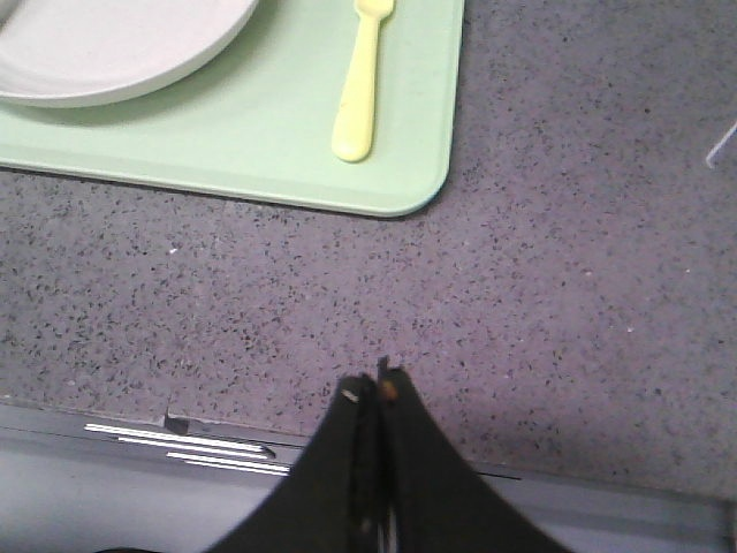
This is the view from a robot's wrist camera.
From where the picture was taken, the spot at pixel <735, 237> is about 308 millimetres away.
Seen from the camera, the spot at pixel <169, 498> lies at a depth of 954 millimetres.
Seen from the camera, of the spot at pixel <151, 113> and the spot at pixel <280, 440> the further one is the spot at pixel <151, 113>.
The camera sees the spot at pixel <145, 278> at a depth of 293 millimetres.
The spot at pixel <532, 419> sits 266 millimetres from the camera.
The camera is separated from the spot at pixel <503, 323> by 286 millimetres.
